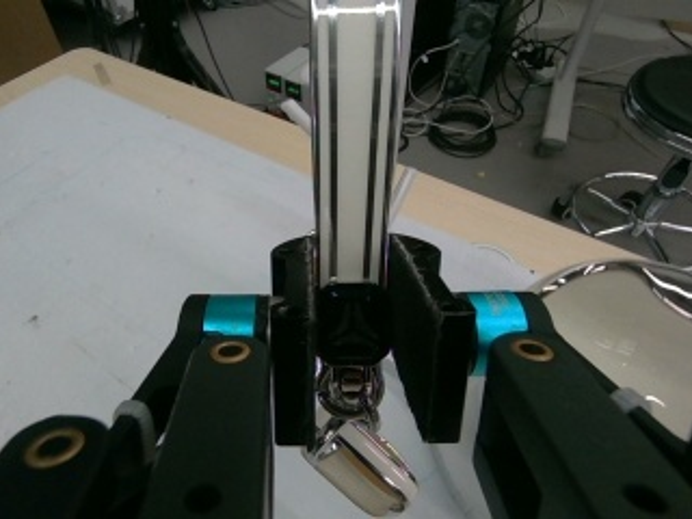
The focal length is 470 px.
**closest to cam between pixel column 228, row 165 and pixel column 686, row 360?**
pixel column 686, row 360

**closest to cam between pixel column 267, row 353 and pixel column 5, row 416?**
pixel column 267, row 353

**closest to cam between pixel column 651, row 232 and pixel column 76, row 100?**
pixel column 76, row 100

